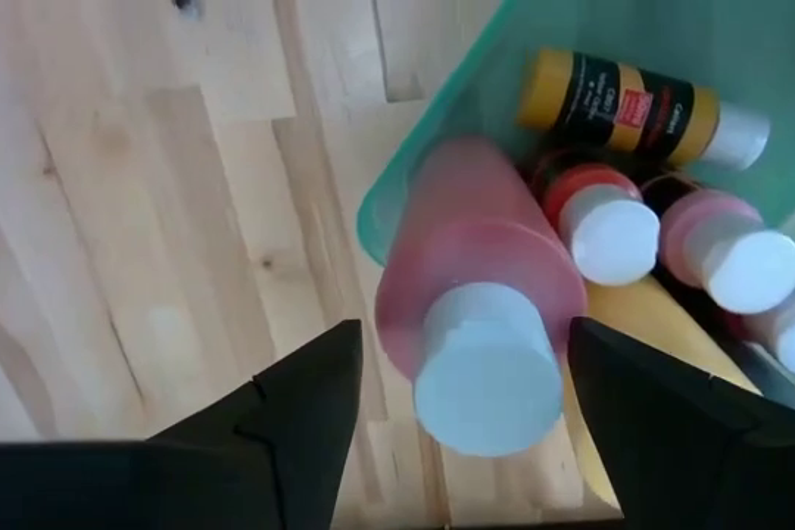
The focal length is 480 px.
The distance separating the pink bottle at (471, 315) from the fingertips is 1.0 in.
